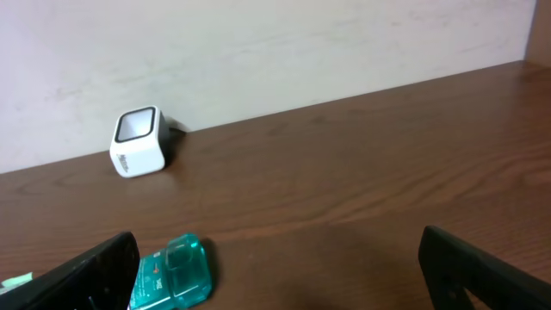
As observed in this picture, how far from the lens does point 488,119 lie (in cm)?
42.3

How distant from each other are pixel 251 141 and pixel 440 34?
1.396 feet

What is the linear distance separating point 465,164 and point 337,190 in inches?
6.50

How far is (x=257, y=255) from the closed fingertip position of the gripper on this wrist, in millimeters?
222

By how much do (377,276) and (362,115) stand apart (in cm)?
32.5

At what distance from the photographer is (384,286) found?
246 millimetres

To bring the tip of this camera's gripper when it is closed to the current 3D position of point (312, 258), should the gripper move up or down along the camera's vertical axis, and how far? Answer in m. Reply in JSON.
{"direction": "down", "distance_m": 0.072}

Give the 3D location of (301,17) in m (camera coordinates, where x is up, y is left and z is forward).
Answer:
(0.253, -0.054, 0.517)

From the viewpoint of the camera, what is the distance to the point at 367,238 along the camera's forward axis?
0.292 metres

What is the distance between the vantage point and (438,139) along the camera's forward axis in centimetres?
40.8

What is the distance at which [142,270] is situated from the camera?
0.269 metres

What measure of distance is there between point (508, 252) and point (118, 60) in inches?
25.45

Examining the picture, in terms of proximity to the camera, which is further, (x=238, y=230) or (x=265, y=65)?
(x=265, y=65)

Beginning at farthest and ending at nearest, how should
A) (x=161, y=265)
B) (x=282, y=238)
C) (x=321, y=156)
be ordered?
(x=321, y=156)
(x=282, y=238)
(x=161, y=265)

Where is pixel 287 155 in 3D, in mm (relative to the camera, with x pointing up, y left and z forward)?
(-3, -23, 457)

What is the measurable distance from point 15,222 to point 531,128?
31.53 inches

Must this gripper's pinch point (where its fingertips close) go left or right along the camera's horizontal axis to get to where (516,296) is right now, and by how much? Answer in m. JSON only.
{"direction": "right", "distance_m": 0.052}

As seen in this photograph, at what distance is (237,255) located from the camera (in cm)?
30.9

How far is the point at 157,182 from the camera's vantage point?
0.468 m

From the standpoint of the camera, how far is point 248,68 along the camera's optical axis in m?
0.558

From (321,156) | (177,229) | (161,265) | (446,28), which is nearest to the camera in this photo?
(161,265)

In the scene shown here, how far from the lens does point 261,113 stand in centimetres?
60.7

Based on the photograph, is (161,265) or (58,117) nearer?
(161,265)

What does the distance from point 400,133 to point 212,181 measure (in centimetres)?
30.6

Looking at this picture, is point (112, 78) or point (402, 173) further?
point (112, 78)

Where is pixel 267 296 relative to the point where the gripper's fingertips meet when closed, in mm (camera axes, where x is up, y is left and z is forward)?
(-100, 5, 167)

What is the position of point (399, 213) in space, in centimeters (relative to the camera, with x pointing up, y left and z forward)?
(-6.6, -14.2, 31.1)
